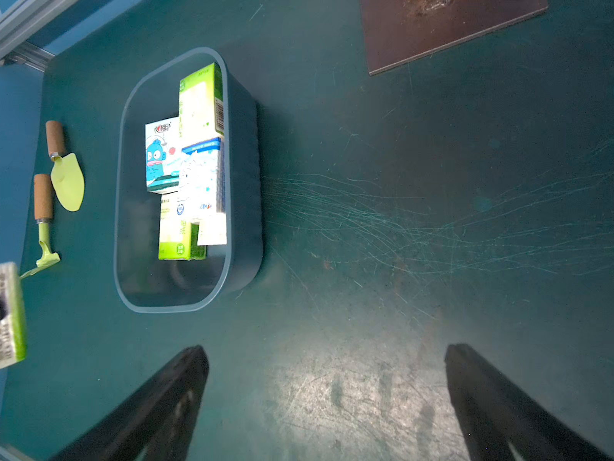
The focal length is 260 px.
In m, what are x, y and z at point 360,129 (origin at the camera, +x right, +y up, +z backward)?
(0.054, 0.094, -0.250)

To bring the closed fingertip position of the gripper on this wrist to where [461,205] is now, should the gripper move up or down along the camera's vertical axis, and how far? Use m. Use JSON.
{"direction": "up", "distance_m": 0.066}

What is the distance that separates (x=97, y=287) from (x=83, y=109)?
314 millimetres

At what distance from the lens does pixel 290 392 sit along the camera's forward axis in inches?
10.24

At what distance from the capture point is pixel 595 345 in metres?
0.166

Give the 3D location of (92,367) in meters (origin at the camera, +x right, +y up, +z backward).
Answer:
(-0.311, -0.185, -0.401)

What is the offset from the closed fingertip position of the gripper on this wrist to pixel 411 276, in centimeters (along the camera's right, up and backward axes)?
(8.5, 1.0, -12.3)

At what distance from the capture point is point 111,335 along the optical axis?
388 millimetres

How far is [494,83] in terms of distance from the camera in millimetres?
202

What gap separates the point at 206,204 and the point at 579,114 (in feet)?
1.031

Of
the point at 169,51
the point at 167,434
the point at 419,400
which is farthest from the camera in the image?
the point at 169,51

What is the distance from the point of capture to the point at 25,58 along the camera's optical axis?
55.4 cm

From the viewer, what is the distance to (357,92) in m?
0.255

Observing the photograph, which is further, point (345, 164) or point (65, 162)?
point (65, 162)

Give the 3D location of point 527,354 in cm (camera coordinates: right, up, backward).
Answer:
(16.0, -8.3, -18.2)

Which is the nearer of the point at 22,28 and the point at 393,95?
the point at 393,95

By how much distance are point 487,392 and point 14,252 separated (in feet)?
2.552

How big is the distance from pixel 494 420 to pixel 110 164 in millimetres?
540

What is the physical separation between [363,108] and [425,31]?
0.276 ft

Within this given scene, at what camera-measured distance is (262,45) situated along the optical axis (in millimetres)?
316

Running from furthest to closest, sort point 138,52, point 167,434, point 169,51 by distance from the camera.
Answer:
point 138,52 → point 169,51 → point 167,434

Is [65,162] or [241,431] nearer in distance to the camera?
[241,431]

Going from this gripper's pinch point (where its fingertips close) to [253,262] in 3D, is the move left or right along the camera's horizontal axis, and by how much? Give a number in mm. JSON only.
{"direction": "left", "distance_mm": 59}

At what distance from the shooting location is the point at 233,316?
0.299m

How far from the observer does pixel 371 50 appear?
25.1cm

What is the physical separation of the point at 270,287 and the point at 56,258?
438 mm

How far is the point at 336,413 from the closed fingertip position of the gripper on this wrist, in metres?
0.178
